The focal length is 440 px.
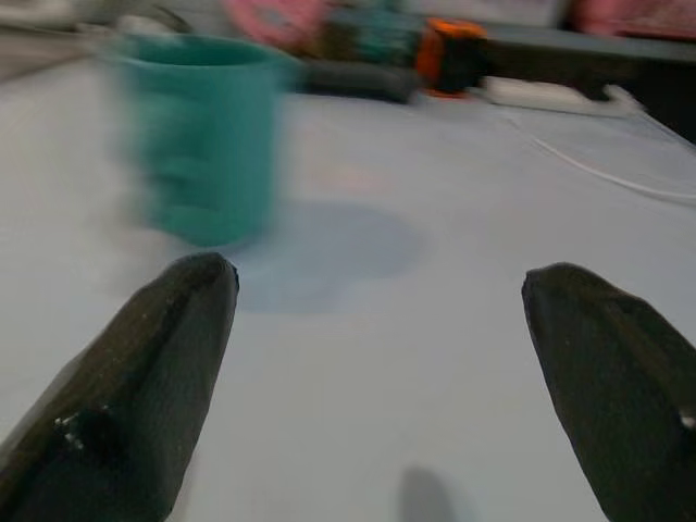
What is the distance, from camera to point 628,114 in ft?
1.87

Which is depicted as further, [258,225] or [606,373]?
[258,225]

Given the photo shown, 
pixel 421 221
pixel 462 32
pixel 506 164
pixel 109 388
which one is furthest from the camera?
pixel 462 32

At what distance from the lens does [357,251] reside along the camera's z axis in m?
0.25

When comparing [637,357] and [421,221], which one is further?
[421,221]

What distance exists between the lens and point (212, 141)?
19.2cm

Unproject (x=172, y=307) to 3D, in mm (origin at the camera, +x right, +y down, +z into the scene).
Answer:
(-28, 8, 71)

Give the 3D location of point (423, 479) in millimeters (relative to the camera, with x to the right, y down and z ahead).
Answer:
(24, 71, 139)

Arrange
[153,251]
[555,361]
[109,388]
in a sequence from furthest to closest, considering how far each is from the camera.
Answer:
[153,251] → [555,361] → [109,388]

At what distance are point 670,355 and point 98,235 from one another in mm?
252

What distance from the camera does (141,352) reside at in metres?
0.06

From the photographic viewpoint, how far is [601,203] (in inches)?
13.19

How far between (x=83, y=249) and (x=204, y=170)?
0.08m

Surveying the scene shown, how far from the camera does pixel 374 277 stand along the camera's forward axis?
22.7cm

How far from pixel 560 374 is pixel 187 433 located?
6.9 cm

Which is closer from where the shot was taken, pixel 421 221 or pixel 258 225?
pixel 258 225

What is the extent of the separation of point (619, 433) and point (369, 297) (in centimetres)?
15.0

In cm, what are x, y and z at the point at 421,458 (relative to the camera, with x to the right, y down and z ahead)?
(2.4, 6.7, 14.5)

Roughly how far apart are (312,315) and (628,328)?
0.14 meters

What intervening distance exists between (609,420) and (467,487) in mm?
82

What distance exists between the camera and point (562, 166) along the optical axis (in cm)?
39.4

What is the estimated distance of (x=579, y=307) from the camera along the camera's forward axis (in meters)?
0.08

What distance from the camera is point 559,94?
570 mm
